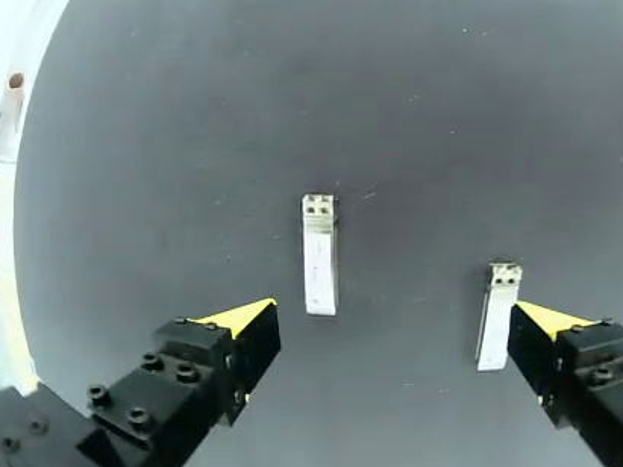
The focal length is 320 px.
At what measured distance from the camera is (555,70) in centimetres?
11.4

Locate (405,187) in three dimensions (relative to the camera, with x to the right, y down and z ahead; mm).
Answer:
(43, -21, 141)

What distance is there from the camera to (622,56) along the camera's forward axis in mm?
98

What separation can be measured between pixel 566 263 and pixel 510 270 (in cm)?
3.6

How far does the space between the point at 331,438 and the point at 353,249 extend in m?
0.12

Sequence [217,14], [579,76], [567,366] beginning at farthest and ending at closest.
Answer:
[217,14] → [579,76] → [567,366]

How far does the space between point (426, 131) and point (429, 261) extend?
2.43 inches

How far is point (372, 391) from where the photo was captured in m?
0.15

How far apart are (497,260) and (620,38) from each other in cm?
16.7

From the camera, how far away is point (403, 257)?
0.14 metres

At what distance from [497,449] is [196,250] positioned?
0.21 metres

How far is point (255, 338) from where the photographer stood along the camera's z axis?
0.311 feet

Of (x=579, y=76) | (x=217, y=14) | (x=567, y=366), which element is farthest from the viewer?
(x=217, y=14)

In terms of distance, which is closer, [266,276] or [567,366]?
[567,366]

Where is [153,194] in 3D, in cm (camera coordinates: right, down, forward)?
(-9.8, -1.9, 17.8)

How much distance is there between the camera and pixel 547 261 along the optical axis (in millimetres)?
125

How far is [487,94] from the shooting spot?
12.6cm

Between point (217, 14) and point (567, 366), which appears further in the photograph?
point (217, 14)

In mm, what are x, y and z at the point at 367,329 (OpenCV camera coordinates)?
(26, 48, 151)

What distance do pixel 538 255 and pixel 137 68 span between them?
0.894 ft

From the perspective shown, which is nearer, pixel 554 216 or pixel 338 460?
pixel 554 216

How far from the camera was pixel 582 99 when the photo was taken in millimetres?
111

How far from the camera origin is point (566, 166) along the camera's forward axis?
0.388ft
